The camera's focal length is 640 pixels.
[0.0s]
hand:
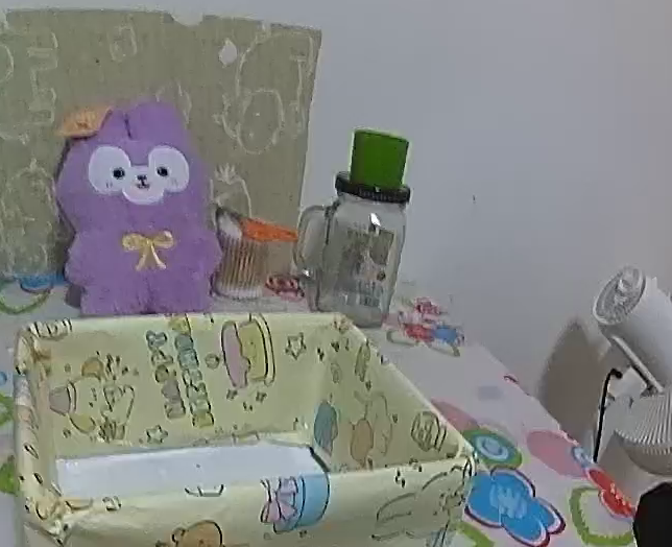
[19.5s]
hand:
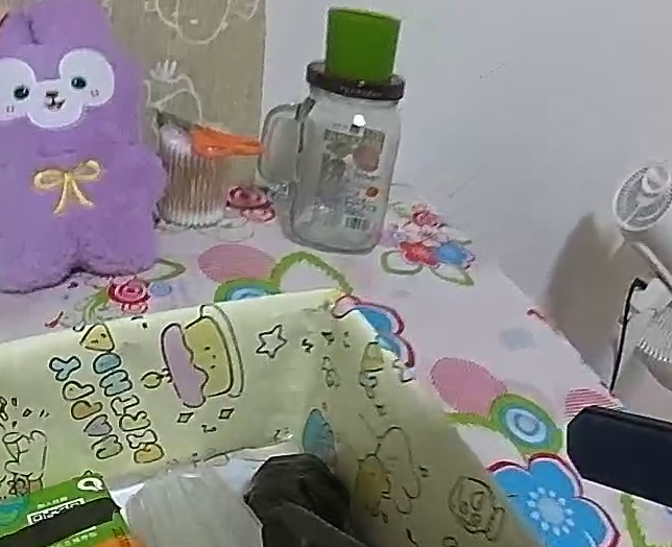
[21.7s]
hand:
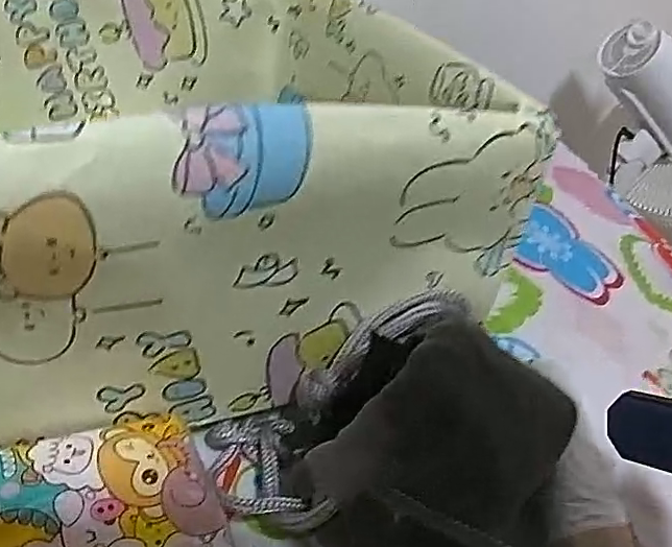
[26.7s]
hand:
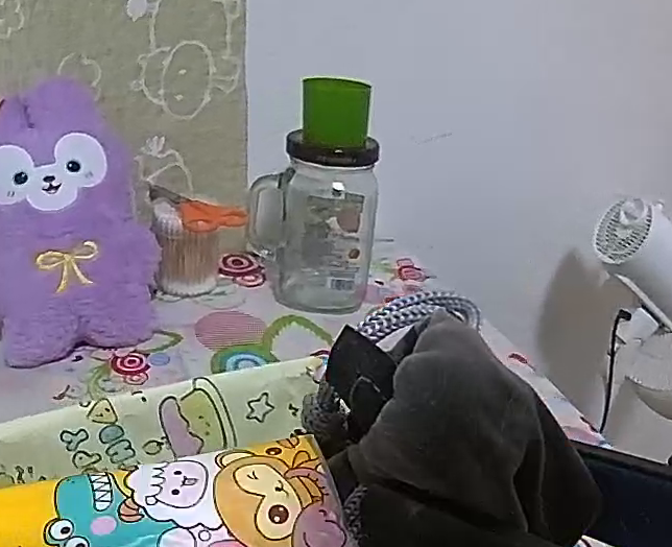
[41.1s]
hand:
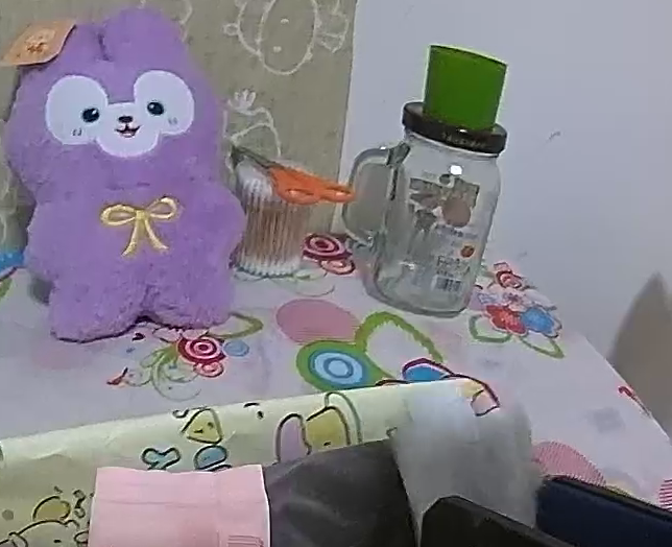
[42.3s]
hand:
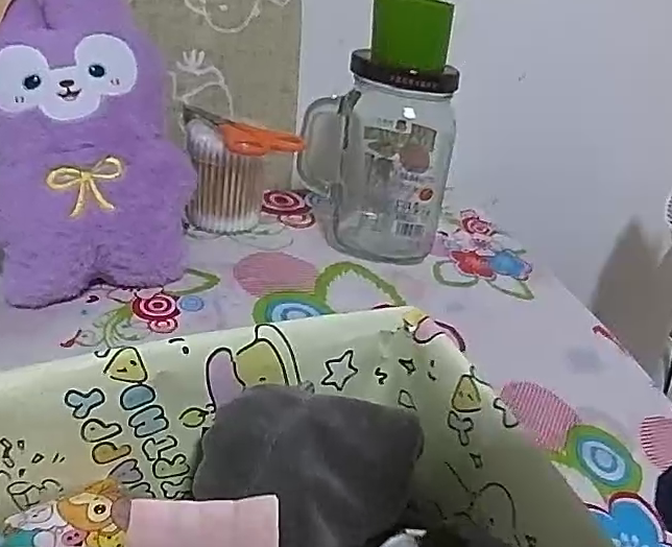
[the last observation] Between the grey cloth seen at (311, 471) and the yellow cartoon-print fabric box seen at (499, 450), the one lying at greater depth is the yellow cartoon-print fabric box.
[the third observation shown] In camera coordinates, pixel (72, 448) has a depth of 5 inches.
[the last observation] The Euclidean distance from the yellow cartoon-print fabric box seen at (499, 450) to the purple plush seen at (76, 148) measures 11 inches.
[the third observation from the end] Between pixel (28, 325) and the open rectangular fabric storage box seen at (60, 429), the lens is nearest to the open rectangular fabric storage box seen at (60, 429).
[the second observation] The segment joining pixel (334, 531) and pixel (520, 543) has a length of 4 inches.
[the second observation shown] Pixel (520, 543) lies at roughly 7 inches from the camera.
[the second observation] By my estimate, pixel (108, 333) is 9 inches from the camera.
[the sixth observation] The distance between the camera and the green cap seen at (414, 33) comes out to 16 inches.
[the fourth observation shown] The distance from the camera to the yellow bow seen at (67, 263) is 17 inches.
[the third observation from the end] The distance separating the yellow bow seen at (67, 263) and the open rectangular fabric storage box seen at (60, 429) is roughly 8 inches.
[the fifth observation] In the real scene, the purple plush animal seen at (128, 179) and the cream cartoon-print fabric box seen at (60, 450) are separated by 9 inches, point to point.
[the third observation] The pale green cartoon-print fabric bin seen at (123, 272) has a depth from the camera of 5 inches.
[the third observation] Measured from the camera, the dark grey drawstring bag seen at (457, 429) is 5 inches away.
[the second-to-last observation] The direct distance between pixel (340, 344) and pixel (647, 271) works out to 21 inches.
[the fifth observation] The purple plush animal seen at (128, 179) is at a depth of 14 inches.
